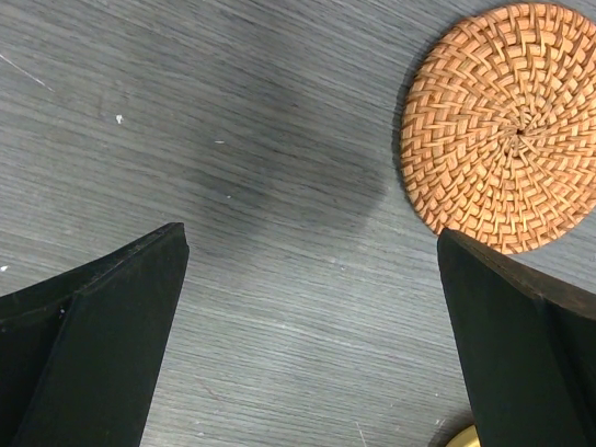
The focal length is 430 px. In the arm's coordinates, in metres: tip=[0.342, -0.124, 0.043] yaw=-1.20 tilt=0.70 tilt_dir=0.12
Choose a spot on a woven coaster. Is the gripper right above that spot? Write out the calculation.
Woven coaster: pixel (518, 113)
Going straight down, the gripper lands at: (298, 212)
Offset right in the picture: about 0.090 m
Offset up in the picture: about 0.042 m
Picture right, in the arm's axes = (cos(yaw), sin(yaw)) = (cos(-1.20), sin(-1.20)) = (0.362, -0.932)
Picture up, in the arm's axes = (-sin(yaw), cos(yaw)) = (0.932, 0.362)
Move = offset right * picture right + offset up * picture up = 0.090 * (0.362, -0.932) + 0.042 * (0.932, 0.362) = (0.072, -0.069) m
Goal = tip + move = (0.342, -0.124) + (0.072, -0.069) = (0.414, -0.193) m
Distance to move = sqrt(0.072^2 + (-0.069)^2) = 0.100 m
Lined up (within 0.02 m)? 0.100 >= 0.02, so no
